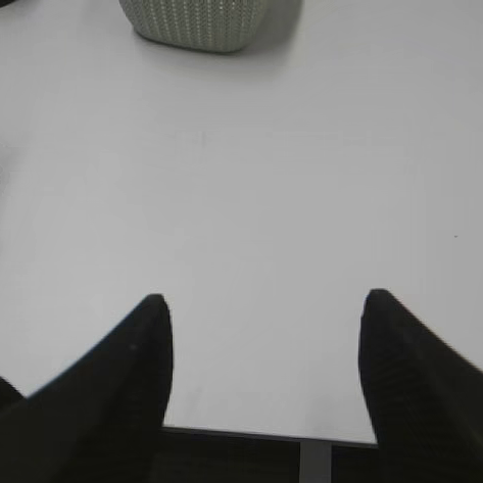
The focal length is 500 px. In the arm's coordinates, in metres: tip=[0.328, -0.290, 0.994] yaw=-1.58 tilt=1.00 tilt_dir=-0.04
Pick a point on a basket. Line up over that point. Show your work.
Basket: pixel (202, 22)
Spot straight below the gripper: (245, 464)
Gap right in the picture ≈ -0.045 m
Gap up in the picture ≈ 0.348 m
Picture right, in the arm's axes = (cos(yaw), sin(yaw)) = (cos(-1.58), sin(-1.58)) = (-0.009, -1.000)
Picture up, in the arm's axes = (-sin(yaw), cos(yaw)) = (1.000, -0.009)
Move = gap right · picture right + gap up · picture up = -0.045 · (-0.009, -1.000) + 0.348 · (1.000, -0.009) = (0.348, 0.042) m
Target = tip + move = (0.328, -0.290) + (0.348, 0.042) = (0.676, -0.248) m
Distance to move = √(0.348² + 0.042²) = 0.351 m
Lined up before moving (within 0.02 m)? 0.351 ≥ 0.02, so no
